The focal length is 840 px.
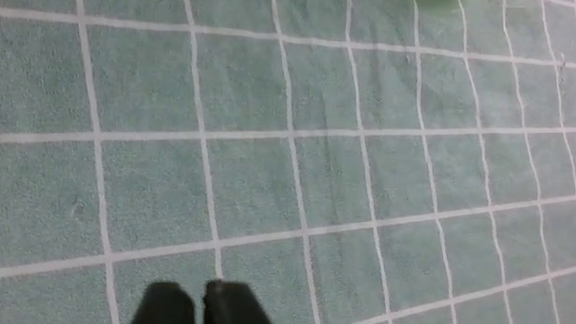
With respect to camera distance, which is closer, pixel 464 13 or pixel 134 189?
pixel 134 189

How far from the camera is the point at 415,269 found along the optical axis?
380 millimetres

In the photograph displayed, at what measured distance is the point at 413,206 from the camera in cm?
38.6

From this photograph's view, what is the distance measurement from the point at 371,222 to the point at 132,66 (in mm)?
133

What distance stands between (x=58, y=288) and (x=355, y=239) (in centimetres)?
14.3

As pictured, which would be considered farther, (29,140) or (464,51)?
(464,51)

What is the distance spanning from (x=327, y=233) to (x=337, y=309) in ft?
0.097

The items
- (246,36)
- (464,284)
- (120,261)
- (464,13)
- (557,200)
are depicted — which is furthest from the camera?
(557,200)

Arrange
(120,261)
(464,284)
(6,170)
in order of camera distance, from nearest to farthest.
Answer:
(6,170) < (120,261) < (464,284)

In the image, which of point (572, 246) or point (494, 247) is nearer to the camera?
point (494, 247)

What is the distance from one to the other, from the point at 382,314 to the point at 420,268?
34 millimetres

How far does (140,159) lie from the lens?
0.901 feet

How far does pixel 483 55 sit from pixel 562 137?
8.4 cm

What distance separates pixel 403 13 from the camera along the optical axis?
40.3 centimetres

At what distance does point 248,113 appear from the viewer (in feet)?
1.038

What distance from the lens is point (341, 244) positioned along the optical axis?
346 mm

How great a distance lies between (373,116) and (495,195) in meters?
0.099

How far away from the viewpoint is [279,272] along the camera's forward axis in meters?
0.317

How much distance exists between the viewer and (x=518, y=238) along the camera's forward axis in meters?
0.450

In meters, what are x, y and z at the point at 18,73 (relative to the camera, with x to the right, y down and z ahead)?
(-0.080, -0.026, 0.245)

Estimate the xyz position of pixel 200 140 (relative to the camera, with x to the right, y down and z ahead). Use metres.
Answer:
(-0.031, -0.007, 0.297)

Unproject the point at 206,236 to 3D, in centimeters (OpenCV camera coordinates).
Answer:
(-2.8, 2.6, 29.2)

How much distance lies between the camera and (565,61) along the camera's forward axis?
1.706 ft
